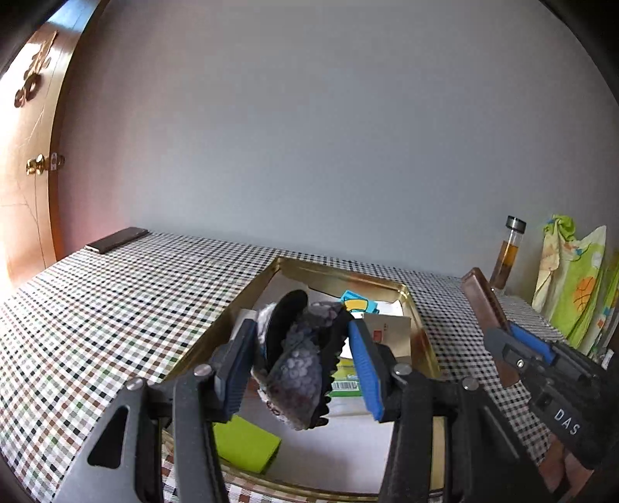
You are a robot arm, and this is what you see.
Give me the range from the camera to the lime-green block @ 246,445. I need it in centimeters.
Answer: It's roughly 10.0 cm from the lens.
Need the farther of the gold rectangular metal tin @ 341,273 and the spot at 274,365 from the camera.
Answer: The gold rectangular metal tin @ 341,273 is the more distant one.
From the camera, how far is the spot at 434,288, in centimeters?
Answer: Roughly 44.7 cm from the viewpoint.
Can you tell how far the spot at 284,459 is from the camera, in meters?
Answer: It's 0.119 m away.
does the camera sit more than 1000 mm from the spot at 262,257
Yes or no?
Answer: no
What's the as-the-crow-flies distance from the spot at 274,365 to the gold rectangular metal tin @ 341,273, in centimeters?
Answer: About 24.6 cm, straight-line.
